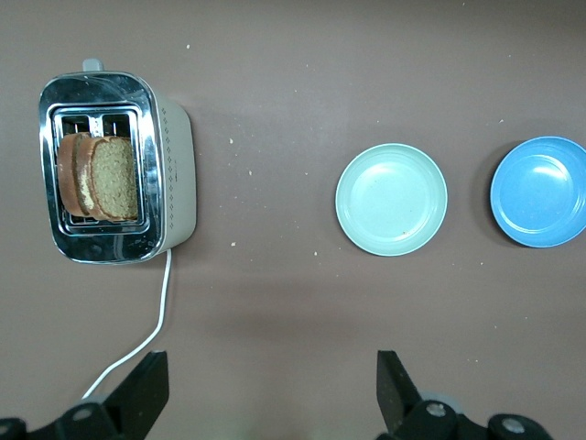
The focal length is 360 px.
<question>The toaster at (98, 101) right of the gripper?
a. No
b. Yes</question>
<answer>a. No</answer>
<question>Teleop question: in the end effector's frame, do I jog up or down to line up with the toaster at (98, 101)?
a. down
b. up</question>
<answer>b. up</answer>
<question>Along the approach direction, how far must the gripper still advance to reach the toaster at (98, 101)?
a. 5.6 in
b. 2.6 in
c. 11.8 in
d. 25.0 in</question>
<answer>c. 11.8 in</answer>
